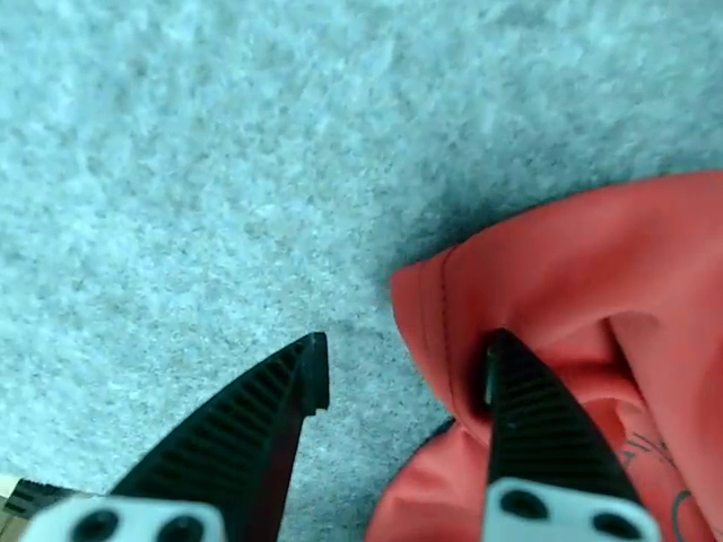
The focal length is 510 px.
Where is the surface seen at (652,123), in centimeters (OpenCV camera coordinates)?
(5.9, -2.7, 10.0)

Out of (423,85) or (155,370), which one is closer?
(423,85)

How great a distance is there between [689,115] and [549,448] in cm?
6.8

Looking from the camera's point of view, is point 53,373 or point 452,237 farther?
point 53,373

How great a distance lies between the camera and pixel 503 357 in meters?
0.111

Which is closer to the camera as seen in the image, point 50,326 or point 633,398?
point 633,398

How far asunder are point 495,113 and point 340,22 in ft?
0.113

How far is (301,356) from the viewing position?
119mm

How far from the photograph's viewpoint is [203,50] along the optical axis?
0.326 ft

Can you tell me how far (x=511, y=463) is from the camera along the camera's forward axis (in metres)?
0.083

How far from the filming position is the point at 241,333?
0.150m

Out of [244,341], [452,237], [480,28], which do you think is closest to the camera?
[480,28]

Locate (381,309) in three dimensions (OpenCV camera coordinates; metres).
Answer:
(0.009, 0.012, 0.137)

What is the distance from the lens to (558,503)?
7.4 cm

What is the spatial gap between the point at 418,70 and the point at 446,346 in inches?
2.44

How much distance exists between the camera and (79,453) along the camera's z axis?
20.1cm

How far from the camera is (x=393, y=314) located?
0.138 metres

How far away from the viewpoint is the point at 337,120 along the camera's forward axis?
0.105 metres

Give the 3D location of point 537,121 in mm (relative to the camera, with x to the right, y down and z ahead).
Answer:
(37, -28, 102)

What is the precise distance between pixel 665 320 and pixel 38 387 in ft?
0.625

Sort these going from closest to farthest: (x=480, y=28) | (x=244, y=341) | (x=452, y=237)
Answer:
(x=480, y=28), (x=452, y=237), (x=244, y=341)

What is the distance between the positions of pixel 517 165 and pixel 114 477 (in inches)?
7.75

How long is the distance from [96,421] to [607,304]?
0.171m
